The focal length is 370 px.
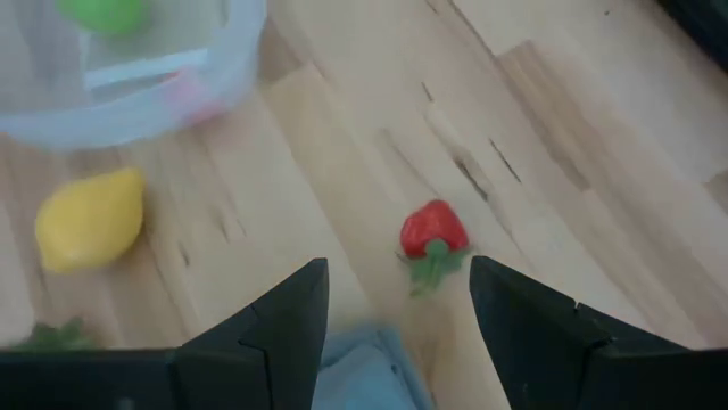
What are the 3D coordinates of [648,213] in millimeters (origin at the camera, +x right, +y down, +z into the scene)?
(146, 3, 188)

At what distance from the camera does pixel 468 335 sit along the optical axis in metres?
0.184

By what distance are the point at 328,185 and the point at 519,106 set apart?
118mm

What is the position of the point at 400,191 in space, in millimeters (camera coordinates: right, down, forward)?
(19, -8, 205)

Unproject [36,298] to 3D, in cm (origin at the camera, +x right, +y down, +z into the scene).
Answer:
(-19.3, 5.4, 21.4)

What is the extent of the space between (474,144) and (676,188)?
0.344ft

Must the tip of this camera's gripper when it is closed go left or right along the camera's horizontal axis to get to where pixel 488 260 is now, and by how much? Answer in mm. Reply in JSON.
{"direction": "right", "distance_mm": 24}

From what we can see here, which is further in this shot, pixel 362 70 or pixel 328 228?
pixel 362 70

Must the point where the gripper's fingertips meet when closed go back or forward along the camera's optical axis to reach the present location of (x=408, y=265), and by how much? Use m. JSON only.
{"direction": "forward", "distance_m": 0.086}

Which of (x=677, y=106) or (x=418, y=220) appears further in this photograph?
(x=677, y=106)

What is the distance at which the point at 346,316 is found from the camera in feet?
0.633

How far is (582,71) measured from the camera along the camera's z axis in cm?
21.0

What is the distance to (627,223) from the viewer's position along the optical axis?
188 millimetres

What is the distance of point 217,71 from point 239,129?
4.4 cm

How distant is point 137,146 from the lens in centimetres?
22.9

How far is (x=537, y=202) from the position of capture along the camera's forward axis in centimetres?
19.6

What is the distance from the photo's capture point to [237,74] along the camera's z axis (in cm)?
19.6

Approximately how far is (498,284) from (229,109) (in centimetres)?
20.0

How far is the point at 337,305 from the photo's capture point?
0.194m

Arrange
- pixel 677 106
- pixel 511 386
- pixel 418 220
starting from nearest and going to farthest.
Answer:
1. pixel 511 386
2. pixel 418 220
3. pixel 677 106

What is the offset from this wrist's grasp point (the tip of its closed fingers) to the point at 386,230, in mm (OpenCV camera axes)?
(0, -6, 92)

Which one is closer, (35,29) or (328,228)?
(328,228)

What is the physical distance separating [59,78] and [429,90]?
247 millimetres

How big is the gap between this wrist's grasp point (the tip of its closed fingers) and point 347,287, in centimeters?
9.3

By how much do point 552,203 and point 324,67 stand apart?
0.154m

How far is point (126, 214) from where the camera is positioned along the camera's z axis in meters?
0.194

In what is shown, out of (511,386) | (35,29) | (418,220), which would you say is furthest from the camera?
(35,29)
